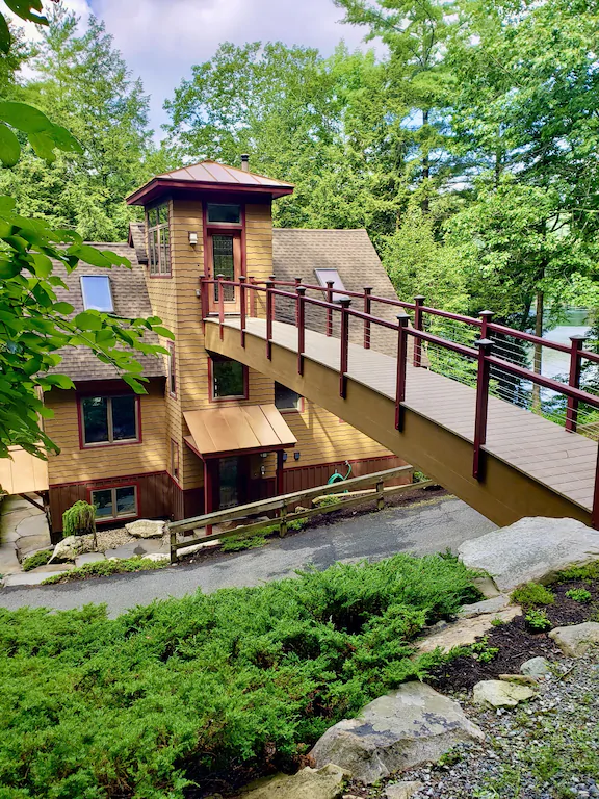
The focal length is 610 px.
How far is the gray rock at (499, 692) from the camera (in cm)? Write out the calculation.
Edges: (472, 694), (534, 694)
True span: about 38.1 cm
Span in pixels = 534 - 472 = 62 px
Depth = focal length * true span / span in pixels = 610 * 38.1 / 62 = 374.9 cm
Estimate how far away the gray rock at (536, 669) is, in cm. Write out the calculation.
Edges: (519, 669), (549, 669)
True span: about 19.8 cm
Span in pixels = 549 - 519 = 30 px
Depth = focal length * true span / span in pixels = 610 * 19.8 / 30 = 402.6 cm
